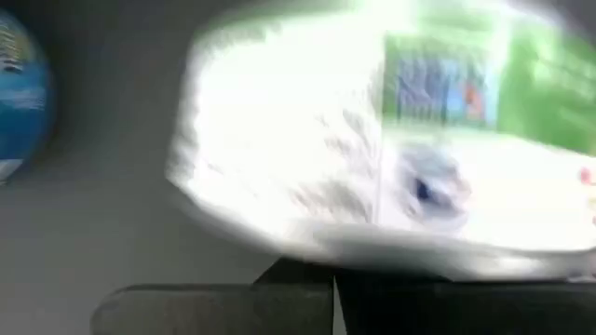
**Question:** Estimate how far the blue-labelled can near (14, 93) lies from pixel (43, 57) in the physical scene.
(A) 0.7 cm (B) 4.8 cm (C) 1.4 cm (D) 2.6 cm
**Answer:** D

**Question:** What is the direct line distance between pixel (85, 304) and pixel (89, 29)?
(A) 20.7 cm (B) 67.3 cm (C) 37.3 cm (D) 11.5 cm
**Answer:** D

**Question:** Depth reading at the blue-labelled can near (14, 93)?
(A) 16.8 cm (B) 10.6 cm
**Answer:** B

**Question:** Pixel (85, 186) is how far from pixel (211, 236)?
(A) 5.7 cm (B) 2.7 cm (C) 26.2 cm (D) 12.3 cm
**Answer:** A

**Question:** What's the distance to pixel (85, 304) from the camera position?
(A) 5.9 cm (B) 12.5 cm
**Answer:** B

**Question:** What depth does the camera see pixel (85, 186) at?
(A) 12.4 cm (B) 42.4 cm (C) 23.0 cm
**Answer:** A

